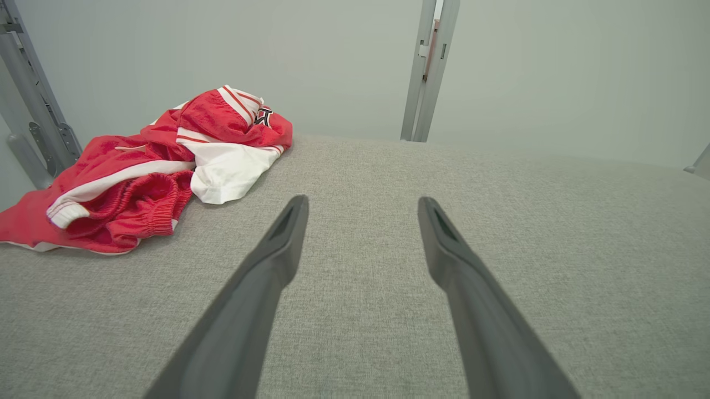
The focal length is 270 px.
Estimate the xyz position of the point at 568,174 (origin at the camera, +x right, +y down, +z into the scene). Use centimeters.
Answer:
(32.1, -2.3, 39.8)

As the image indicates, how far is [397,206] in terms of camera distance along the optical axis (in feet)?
0.961

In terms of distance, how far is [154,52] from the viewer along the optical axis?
663 millimetres

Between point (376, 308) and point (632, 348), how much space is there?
189 millimetres

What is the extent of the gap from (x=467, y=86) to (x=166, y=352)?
30.57 inches

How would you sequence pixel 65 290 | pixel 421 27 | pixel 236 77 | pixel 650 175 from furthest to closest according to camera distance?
pixel 236 77 > pixel 421 27 > pixel 650 175 > pixel 65 290

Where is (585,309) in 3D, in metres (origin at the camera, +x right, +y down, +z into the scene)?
(0.183, 0.096, 0.207)

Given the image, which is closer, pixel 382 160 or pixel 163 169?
pixel 163 169

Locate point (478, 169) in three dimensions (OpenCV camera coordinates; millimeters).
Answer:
(176, -28, 382)

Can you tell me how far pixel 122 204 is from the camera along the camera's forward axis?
0.777ft

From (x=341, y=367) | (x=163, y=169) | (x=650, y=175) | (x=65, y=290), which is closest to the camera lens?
(x=341, y=367)

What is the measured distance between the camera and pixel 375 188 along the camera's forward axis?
12.59 inches

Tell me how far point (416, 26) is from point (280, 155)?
0.500 metres

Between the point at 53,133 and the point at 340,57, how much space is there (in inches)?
33.67

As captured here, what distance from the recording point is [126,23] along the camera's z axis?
0.625 meters

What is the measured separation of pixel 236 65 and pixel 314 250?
640 millimetres

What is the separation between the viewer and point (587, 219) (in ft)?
0.977

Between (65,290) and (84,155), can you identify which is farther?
(84,155)

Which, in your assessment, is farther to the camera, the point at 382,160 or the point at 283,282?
the point at 382,160

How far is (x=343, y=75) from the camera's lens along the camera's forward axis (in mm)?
699

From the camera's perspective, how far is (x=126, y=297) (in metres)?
0.192

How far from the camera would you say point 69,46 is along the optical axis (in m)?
0.647

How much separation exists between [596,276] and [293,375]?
26.6 centimetres
